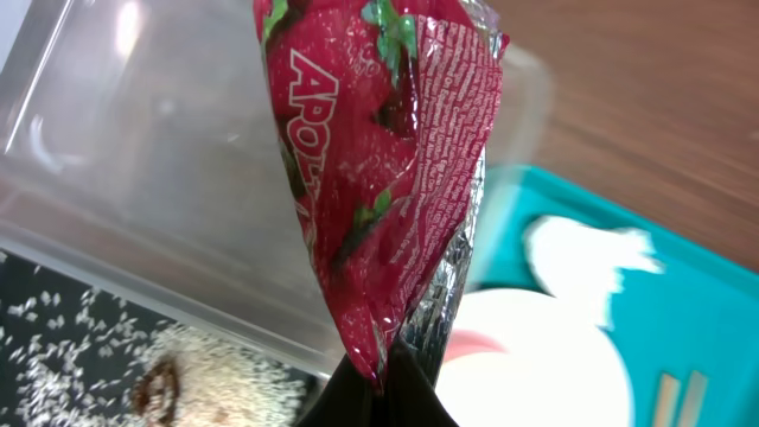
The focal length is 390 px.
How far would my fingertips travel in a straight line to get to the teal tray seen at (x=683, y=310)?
32.5 centimetres
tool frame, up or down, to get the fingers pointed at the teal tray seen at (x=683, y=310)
down
